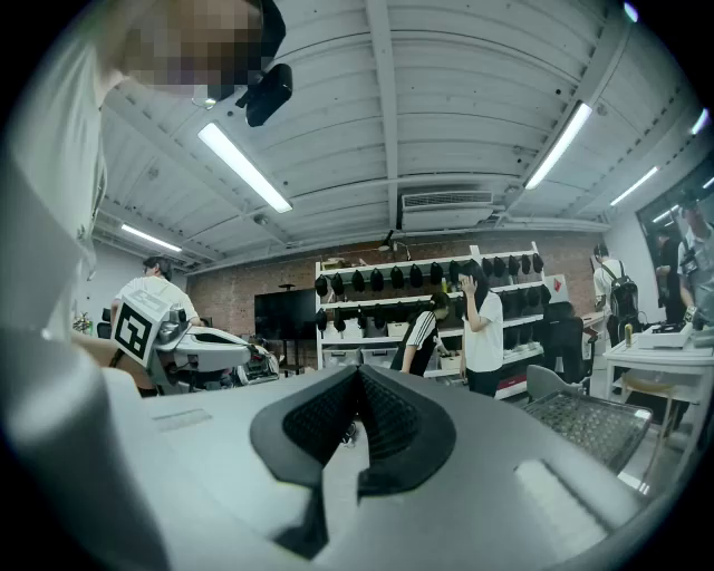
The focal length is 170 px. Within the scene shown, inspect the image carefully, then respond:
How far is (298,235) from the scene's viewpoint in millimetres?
3079

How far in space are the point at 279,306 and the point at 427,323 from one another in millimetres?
2020

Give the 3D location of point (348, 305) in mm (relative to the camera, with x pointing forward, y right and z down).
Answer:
(1911, -120, 234)

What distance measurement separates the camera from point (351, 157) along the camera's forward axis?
1.513 m

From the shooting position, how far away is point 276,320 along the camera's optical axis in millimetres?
2318

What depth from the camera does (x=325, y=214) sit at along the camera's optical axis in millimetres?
2495

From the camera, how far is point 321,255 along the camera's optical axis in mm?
2851

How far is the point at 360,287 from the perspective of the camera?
1.896m

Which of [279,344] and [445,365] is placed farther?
[279,344]

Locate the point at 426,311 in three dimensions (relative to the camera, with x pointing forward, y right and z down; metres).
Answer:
(1.310, 0.551, 0.221)

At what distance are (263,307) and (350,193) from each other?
6.885ft

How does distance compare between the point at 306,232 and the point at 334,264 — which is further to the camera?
the point at 306,232

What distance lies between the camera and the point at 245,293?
3.038 meters

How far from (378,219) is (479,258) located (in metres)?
1.664

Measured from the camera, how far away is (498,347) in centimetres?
93.6

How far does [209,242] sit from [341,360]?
361.3 centimetres

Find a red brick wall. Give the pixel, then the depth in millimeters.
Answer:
(231, 288), 3177 millimeters
